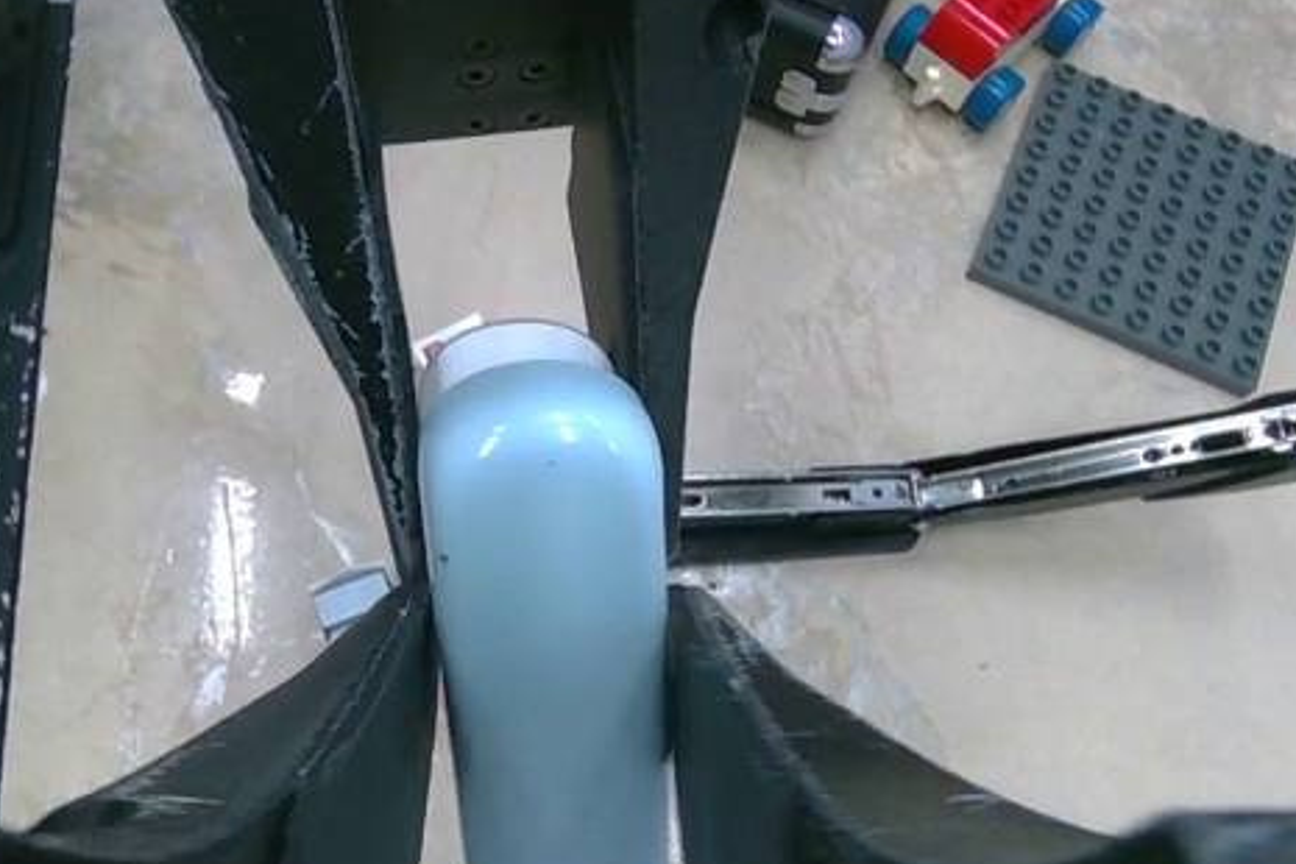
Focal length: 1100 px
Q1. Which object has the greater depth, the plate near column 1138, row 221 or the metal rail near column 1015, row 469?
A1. I think the plate.

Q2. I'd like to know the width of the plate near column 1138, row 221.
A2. About 128 mm across.

